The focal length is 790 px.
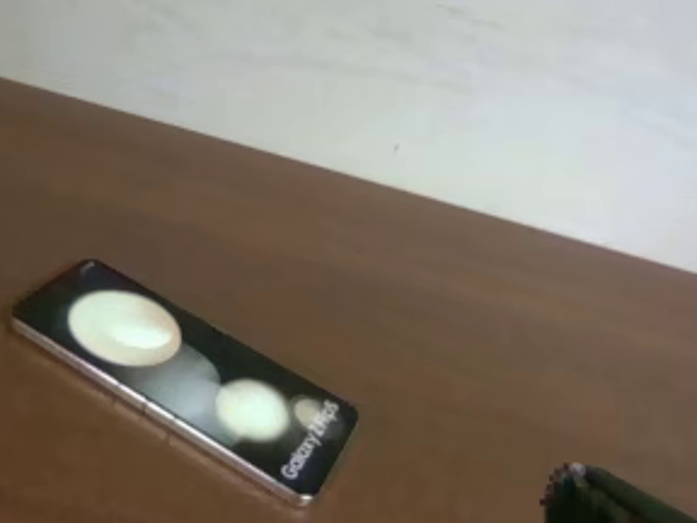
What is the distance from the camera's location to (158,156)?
0.557m

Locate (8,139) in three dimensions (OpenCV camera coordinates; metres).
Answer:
(-0.230, -0.083, 0.501)

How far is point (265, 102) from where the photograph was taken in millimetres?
602

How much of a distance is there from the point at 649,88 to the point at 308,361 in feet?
1.192

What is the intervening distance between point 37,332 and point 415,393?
7.82 inches

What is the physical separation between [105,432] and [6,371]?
2.11 inches

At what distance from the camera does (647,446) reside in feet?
1.548

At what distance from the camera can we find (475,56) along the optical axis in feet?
1.967

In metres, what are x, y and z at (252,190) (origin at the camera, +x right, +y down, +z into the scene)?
(-0.070, -0.051, 0.564)

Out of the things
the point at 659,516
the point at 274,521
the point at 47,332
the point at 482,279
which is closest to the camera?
the point at 659,516

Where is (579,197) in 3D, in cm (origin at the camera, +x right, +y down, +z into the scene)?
(17.9, -5.2, 66.9)

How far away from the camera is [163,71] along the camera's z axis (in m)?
0.580

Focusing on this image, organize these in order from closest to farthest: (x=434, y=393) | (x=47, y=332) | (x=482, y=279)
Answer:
(x=47, y=332), (x=434, y=393), (x=482, y=279)

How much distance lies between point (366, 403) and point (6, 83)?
1.243 feet

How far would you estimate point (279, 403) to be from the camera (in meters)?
0.372

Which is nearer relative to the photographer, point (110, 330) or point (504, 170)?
point (110, 330)

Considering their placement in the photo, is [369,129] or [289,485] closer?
[289,485]

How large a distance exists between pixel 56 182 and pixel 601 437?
0.349m

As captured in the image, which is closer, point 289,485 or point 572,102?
point 289,485

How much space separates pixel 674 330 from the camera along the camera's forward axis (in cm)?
61.0

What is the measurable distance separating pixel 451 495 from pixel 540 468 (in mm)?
63

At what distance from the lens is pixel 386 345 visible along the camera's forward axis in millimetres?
461

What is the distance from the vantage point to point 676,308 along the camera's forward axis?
640 millimetres
